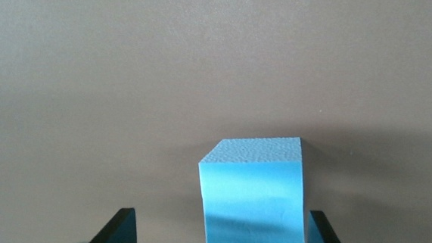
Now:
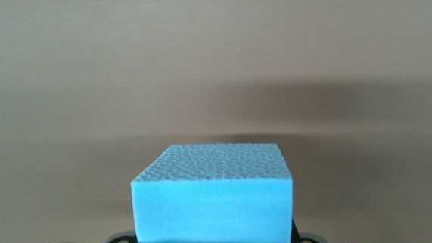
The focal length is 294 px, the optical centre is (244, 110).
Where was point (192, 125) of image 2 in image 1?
[373, 76]
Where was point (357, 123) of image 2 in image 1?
out of view
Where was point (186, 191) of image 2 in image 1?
moved
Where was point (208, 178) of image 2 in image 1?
moved
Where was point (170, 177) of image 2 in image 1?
moved
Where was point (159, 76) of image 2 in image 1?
[347, 19]
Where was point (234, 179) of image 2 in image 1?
moved
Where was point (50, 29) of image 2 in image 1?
out of view
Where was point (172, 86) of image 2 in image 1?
[359, 31]
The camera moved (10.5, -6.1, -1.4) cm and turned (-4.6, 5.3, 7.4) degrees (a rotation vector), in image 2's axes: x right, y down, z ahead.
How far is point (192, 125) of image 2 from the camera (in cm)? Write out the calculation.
Match in image 1: (373, 76)
Lens distortion: small
Without the rotation = (373, 76) rotated by (4.6, -5.3, -7.4) degrees = (337, 39)
Disparity in x = 337 - 192 = 145 px
Pixels from centre = 337 - 244 = 93 px
Depth = (focal length * move right - pixels from centre * move ahead) / disparity = (294 * 10.5 - 93 * (-1.4)) / 145 = (3087 - (-130.2)) / 145 = 3217.2 / 145 = 22.2 cm
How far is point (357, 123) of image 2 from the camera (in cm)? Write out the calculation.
Match in image 1: out of view, so can't triangulate
Depth: about 21.5 cm
